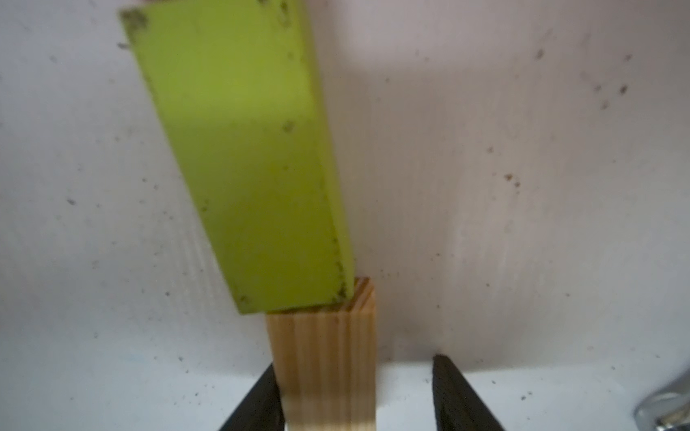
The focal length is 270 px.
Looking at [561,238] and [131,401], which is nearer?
[561,238]

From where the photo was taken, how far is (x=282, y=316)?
68 millimetres

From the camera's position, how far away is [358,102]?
0.217 feet

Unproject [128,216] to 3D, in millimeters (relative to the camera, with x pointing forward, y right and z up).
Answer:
(77, -59, -1)

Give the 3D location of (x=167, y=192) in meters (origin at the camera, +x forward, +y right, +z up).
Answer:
(0.075, -0.047, 0.006)

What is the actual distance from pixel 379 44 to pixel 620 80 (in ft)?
0.198

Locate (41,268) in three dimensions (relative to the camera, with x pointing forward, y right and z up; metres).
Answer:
(0.082, -0.087, -0.014)

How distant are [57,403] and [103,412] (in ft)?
0.049

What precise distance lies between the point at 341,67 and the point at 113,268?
0.274 feet

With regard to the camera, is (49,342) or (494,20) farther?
(49,342)

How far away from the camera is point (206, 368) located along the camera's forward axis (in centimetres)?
9.8

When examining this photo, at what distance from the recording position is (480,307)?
3.56 inches

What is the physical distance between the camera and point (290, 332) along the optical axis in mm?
70

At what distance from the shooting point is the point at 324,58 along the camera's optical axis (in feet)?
0.206

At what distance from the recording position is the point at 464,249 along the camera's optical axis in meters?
0.082

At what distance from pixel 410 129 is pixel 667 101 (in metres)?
0.066

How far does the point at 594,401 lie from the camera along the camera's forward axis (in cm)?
10.7

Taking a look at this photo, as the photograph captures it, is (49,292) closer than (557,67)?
No

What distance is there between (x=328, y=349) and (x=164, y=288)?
0.054 metres

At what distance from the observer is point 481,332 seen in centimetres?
9.4
